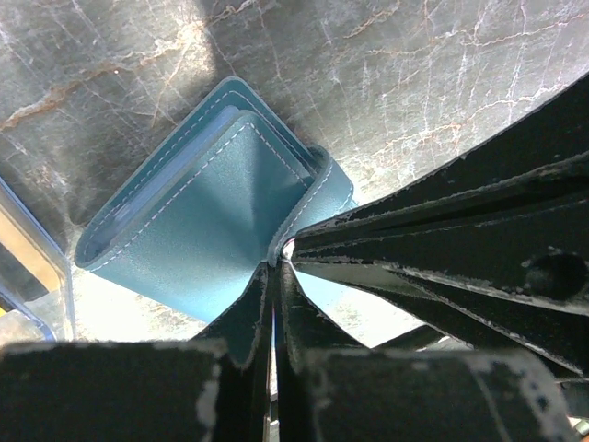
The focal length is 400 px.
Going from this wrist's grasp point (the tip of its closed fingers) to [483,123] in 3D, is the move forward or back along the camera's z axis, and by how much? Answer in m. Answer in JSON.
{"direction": "forward", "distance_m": 0.043}

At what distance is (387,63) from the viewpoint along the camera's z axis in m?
0.148

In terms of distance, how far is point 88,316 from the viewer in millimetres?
152

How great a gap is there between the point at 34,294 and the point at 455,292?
124 mm

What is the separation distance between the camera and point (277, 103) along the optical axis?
0.137 metres

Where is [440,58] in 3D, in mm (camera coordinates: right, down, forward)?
(57, -64, 158)

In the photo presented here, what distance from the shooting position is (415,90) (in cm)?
16.1

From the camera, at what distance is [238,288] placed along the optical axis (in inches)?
5.71

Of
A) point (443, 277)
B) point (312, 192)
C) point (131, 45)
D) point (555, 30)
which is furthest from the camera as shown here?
point (555, 30)

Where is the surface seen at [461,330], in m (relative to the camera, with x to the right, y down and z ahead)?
(0.048, 0.031, 0.116)

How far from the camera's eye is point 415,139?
17.7cm

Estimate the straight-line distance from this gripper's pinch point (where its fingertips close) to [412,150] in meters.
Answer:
0.085

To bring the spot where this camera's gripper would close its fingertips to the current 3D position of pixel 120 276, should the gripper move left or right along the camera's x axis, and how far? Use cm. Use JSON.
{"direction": "left", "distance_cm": 4.5}

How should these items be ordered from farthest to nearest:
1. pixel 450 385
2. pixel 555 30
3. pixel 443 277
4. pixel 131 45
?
1. pixel 555 30
2. pixel 131 45
3. pixel 443 277
4. pixel 450 385

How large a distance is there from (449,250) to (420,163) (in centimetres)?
11.1

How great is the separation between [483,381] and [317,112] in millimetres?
126

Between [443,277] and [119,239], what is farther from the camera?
[119,239]

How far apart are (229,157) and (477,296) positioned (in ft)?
0.246

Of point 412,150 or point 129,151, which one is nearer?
point 129,151

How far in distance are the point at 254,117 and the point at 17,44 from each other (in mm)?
61

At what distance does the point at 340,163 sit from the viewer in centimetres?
16.6

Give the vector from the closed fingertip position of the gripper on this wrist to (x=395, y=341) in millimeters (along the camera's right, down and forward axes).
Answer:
(79, 66, 135)

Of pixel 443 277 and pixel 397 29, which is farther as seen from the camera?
pixel 397 29

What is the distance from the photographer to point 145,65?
4.39 inches

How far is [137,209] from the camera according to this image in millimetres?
121

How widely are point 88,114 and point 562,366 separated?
5.56 inches

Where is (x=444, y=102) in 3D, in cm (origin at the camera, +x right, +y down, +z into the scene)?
(6.4, -5.1, 17.2)
